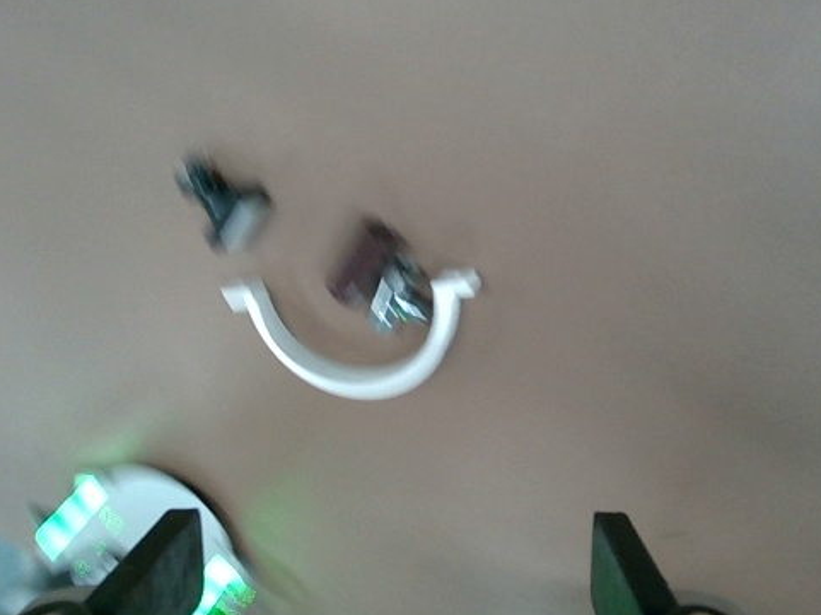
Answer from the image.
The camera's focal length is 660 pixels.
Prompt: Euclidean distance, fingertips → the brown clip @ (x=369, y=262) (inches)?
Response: ~12.5 in

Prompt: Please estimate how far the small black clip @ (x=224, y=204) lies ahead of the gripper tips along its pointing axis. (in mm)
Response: ~320 mm

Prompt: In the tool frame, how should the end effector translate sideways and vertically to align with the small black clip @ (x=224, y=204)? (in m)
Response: left: 0.144 m, up: 0.102 m

